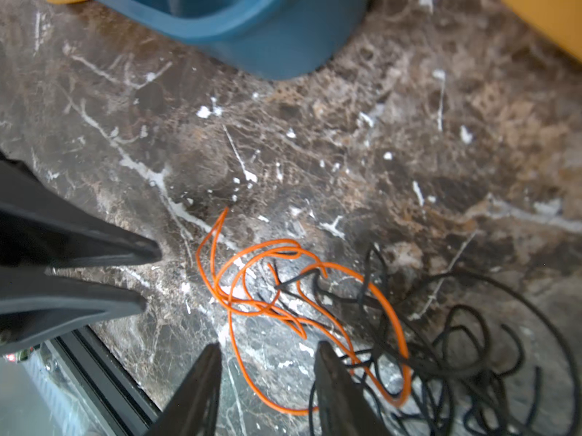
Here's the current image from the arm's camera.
the surface at column 210, row 169 ↔ the surface at column 256, row 173 distance: 36mm
Euclidean distance the surface at column 405, row 348 to the surface at column 227, row 69: 168mm
lens-to-surface at column 519, row 230 distance: 103mm
depth of the surface at column 256, row 173: 146mm
